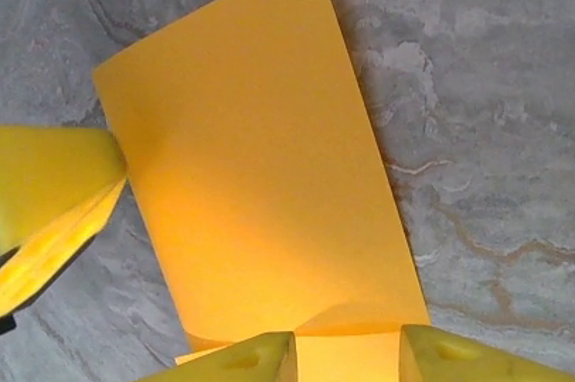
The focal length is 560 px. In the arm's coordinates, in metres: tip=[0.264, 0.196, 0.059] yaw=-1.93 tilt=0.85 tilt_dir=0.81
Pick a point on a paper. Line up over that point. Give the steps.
Paper: pixel (249, 174)
Spot straight below the gripper: (490, 283)
Offset right in the picture ≈ -0.074 m
Offset up in the picture ≈ 0.017 m
Picture right, in the arm's axes = (cos(yaw), sin(yaw)) = (cos(-1.93), sin(-1.93)) = (-0.352, -0.936)
Picture up, in the arm's axes = (-sin(yaw), cos(yaw)) = (0.936, -0.352)
Move = offset right × picture right + offset up × picture up = -0.074 × (-0.352, -0.936) + 0.017 × (0.936, -0.352) = (0.042, 0.063) m
Goal = tip + move = (0.264, 0.196) + (0.042, 0.063) = (0.306, 0.259) m
Length of the move = √(0.042² + 0.063²) = 0.076 m
Lined up already (within 0.02 m)? 0.076 ≥ 0.02, so no
